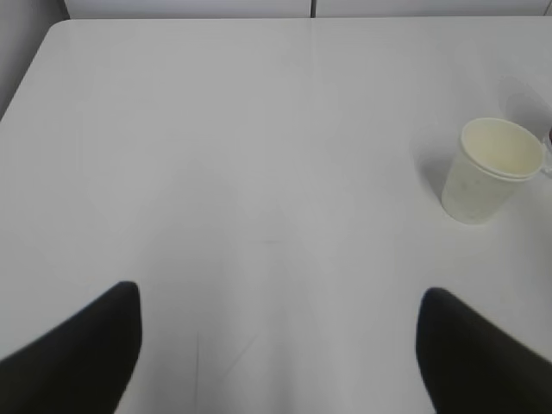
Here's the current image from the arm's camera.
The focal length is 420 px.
Prompt: Along the direction of approach, how far does the cup @ (490,171) lie ahead of the tips? Report lengths in cm. Round it. Number only.
Response: 25

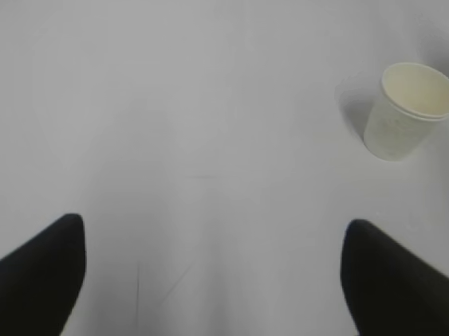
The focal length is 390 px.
Prompt: Along the direction of approach, how far does the cup @ (407,110) lie ahead of the tips? Report lengths in cm. Round it. Number only.
Response: 25

